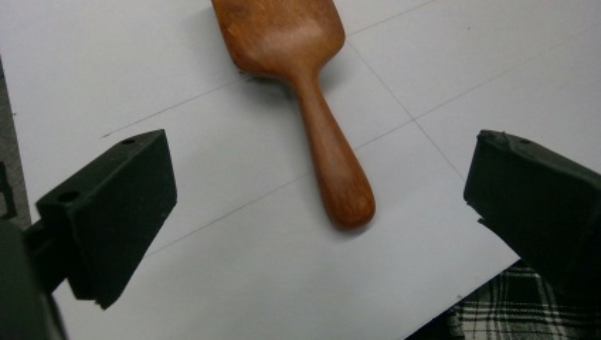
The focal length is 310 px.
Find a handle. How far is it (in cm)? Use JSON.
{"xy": [345, 189], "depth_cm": 17.7}
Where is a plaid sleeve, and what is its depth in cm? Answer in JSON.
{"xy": [513, 309], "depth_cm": 16.8}
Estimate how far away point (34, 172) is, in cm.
19.8
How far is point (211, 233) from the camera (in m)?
0.184
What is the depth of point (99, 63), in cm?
23.8
